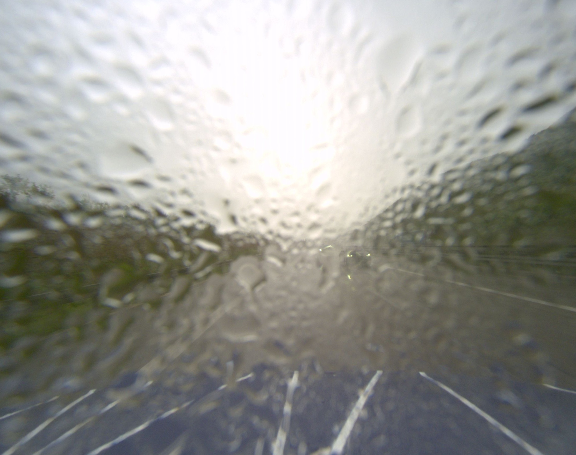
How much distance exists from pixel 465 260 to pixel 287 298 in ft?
46.6

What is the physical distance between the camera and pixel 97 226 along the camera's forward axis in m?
17.1

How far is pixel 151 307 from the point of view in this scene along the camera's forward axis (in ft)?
23.6

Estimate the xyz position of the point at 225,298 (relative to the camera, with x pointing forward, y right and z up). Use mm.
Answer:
(8031, -2075, -2385)

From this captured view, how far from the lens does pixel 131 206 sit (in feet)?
73.8

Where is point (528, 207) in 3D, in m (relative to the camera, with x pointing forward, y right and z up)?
(42.53, 43.05, 3.49)

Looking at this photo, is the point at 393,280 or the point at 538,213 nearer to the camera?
the point at 393,280

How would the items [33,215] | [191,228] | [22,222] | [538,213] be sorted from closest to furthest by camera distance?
[22,222], [33,215], [191,228], [538,213]

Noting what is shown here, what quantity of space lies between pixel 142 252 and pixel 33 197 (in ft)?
20.5

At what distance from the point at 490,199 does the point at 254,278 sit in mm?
84068

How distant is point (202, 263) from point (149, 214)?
7199mm

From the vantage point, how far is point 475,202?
78.6m

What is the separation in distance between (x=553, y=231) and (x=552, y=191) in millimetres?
25312

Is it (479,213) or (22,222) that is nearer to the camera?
(22,222)

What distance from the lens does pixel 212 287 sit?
10.4 meters

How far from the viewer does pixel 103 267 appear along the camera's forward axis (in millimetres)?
12047

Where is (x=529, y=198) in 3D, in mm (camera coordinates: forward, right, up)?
(51505, 52181, 6013)

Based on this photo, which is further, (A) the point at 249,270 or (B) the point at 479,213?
(B) the point at 479,213

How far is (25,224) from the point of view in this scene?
40.4 ft

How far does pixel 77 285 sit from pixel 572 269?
19.8 m

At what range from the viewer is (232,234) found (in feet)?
174

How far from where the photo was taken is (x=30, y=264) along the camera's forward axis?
962 centimetres

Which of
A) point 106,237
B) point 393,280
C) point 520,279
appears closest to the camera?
point 393,280
